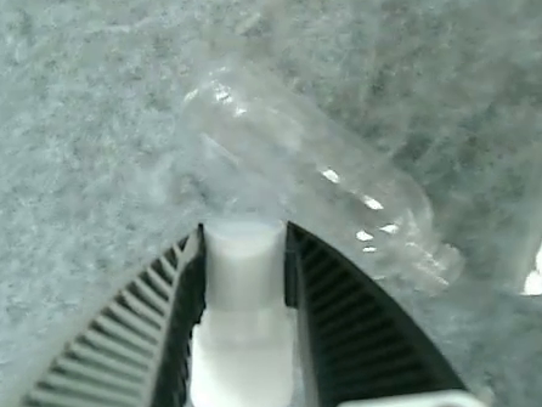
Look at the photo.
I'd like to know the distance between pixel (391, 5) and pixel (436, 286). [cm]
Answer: 10.9 cm.
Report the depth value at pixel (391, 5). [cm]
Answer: 20.9 cm.
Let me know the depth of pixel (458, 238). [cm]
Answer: 20.7 cm.
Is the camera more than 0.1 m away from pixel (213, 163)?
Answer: Yes.
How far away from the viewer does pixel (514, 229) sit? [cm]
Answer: 20.4 cm.
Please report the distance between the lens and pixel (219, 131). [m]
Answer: 0.218 m.
